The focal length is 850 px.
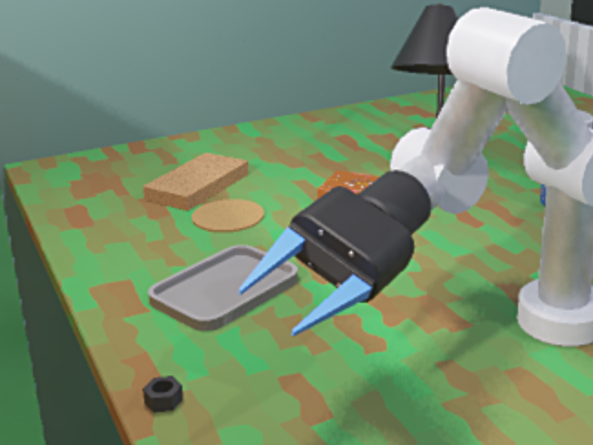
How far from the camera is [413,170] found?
2.755 ft

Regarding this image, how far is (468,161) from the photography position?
0.84 m

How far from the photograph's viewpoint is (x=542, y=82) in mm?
717

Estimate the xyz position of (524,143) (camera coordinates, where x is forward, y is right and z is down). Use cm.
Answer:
(142.6, 39.0, -13.5)

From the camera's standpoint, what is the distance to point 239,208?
3.974 ft

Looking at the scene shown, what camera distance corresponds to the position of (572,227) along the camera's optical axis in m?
0.84

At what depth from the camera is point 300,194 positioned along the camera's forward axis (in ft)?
4.14

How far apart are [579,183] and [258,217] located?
504 millimetres

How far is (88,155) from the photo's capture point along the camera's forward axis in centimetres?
143.1

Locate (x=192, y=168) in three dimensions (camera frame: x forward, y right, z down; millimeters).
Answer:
(1301, -158, -83)

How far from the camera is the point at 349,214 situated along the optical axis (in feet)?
2.52

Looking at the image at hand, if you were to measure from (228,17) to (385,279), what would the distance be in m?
0.85

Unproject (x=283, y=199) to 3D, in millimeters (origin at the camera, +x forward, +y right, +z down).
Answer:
(1245, -18, -34)

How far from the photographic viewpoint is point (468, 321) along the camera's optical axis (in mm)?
934
